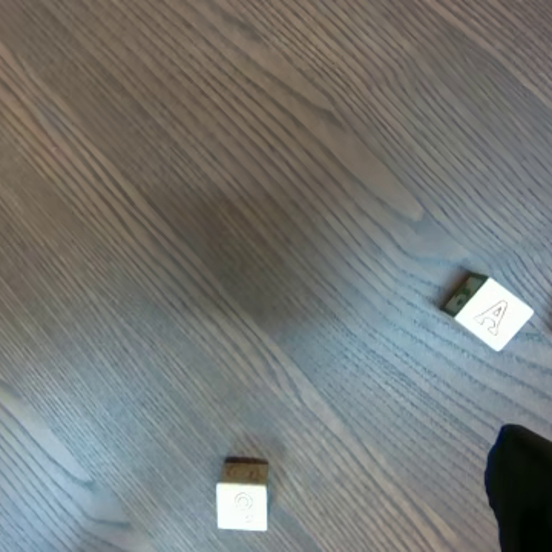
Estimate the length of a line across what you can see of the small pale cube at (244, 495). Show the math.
Actual size ≈ 3.1 cm
Edges: (216, 495), (267, 495)
Size in pixels = 267 − 216 = 51 px
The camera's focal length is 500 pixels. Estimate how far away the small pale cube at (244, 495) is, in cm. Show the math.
Depth = focal length × actual size ÷ size in pixels = 500 × 3.1 ÷ 51 = 30.4 cm
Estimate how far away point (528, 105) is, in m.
0.290
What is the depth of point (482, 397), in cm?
30.6
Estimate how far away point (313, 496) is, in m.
0.328
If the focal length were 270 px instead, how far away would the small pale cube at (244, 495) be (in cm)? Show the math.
Depth = focal length × actual size ÷ size in pixels = 270 × 3.1 ÷ 51 = 16.4 cm
